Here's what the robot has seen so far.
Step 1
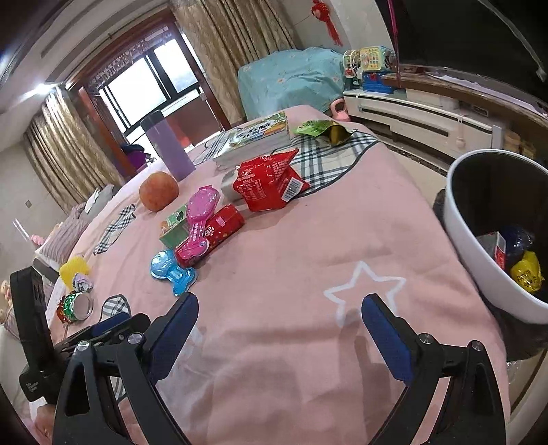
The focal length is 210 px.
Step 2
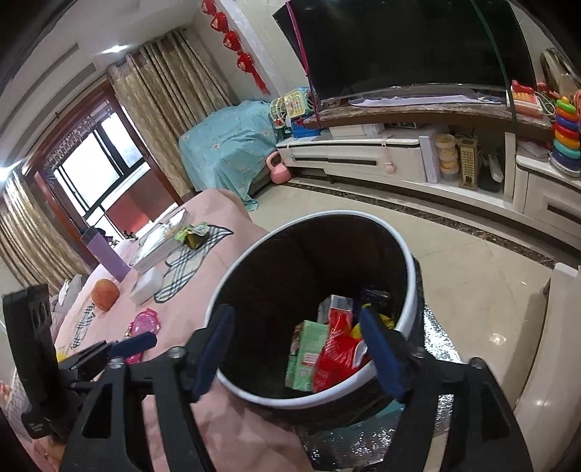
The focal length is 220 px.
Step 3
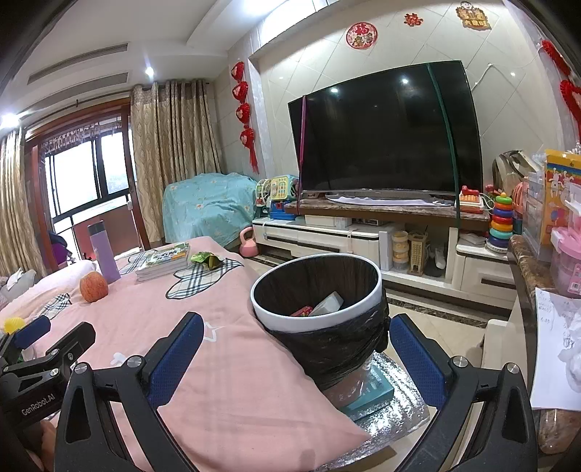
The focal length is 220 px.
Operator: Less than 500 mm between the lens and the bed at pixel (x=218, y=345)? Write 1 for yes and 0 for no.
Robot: 1
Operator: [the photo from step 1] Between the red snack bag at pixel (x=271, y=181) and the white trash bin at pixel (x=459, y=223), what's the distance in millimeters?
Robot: 181
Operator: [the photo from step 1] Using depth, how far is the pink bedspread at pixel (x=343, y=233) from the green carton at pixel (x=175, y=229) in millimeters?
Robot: 211
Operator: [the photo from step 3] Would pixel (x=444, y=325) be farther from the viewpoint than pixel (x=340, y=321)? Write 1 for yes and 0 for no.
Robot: 1
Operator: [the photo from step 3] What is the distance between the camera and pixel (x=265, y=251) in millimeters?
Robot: 1972
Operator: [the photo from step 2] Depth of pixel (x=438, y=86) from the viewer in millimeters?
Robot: 597
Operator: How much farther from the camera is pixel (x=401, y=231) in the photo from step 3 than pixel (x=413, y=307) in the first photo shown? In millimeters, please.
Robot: 972
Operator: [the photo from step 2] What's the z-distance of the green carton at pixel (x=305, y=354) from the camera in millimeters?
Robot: 235
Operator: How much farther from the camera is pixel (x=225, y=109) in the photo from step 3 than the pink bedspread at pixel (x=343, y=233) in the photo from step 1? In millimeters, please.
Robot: 2090
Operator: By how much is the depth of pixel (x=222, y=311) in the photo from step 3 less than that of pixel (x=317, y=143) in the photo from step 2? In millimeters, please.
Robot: 876
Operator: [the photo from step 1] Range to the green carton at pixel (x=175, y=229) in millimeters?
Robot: 259
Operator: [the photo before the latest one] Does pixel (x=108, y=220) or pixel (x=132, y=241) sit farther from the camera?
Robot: pixel (x=108, y=220)
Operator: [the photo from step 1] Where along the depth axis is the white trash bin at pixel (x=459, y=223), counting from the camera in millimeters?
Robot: 109
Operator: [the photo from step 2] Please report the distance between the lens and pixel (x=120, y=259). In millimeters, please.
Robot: 534
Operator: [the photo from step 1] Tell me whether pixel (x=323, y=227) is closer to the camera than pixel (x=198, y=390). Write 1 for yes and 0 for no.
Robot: 0
